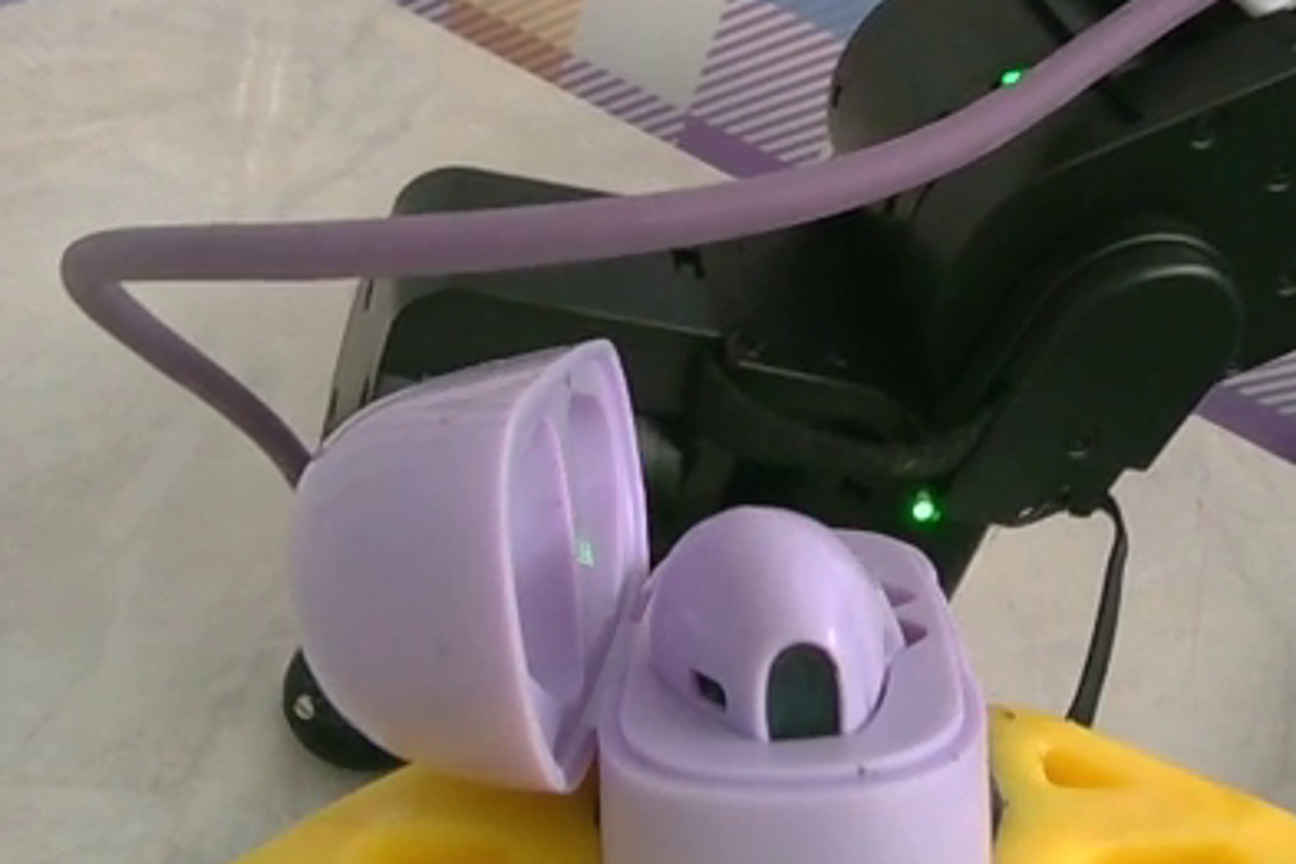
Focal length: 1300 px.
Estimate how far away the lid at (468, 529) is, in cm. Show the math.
Physical size ≈ 2.4 cm
Opposite edges: (468, 370), (468, 776)
Size in the image = 776 - 370 = 406 px
Depth = focal length × physical size / size in the image = 1300 × 2.4 / 406 = 7.7 cm
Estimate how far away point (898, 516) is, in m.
0.224
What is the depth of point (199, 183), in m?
0.563
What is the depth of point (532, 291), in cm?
19.5
